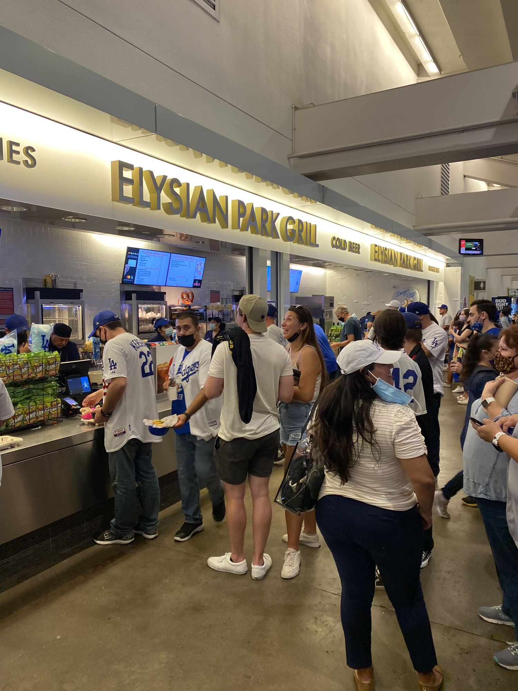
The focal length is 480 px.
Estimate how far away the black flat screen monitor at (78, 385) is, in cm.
381.6
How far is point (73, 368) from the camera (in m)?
3.859
